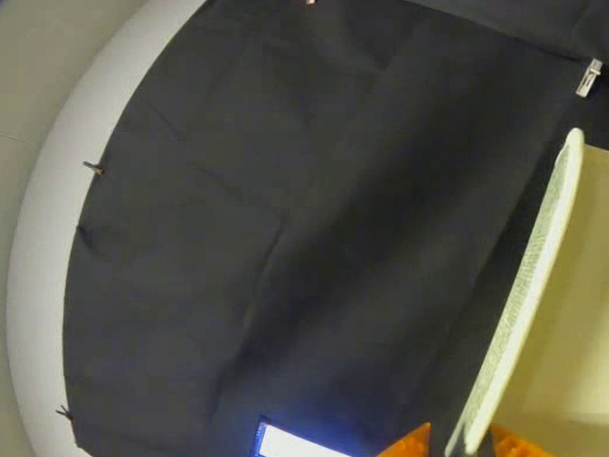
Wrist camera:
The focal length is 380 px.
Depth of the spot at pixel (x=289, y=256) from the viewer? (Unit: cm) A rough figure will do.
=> About 76 centimetres
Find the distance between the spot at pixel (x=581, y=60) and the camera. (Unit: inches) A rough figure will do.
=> About 24 inches
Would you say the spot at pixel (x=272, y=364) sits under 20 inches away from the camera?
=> No
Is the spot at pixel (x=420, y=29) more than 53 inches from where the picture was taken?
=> No
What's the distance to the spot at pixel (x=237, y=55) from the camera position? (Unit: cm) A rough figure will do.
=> About 93 centimetres
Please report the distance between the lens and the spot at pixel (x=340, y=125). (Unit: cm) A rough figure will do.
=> About 77 centimetres
